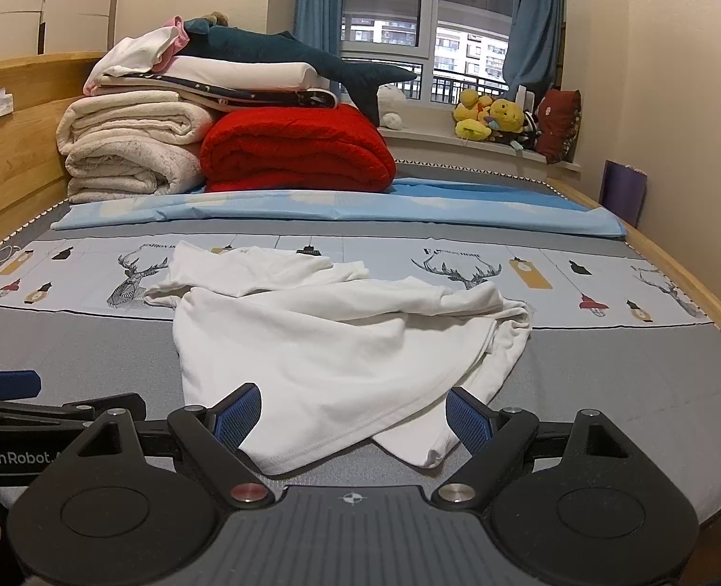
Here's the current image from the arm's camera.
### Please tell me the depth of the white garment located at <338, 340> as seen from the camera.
Its depth is about 44.1 centimetres.

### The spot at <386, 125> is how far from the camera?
Estimated at 142.7 centimetres.

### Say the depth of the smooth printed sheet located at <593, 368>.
It's roughly 43.5 centimetres from the lens.

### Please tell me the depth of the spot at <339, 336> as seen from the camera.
It's roughly 44.4 centimetres from the lens.

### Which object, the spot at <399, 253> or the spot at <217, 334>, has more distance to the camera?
The spot at <399, 253> is the farther one.

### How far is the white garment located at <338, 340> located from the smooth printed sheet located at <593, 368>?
About 37.8 centimetres apart.

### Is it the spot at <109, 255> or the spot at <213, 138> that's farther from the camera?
Looks like the spot at <213, 138>.

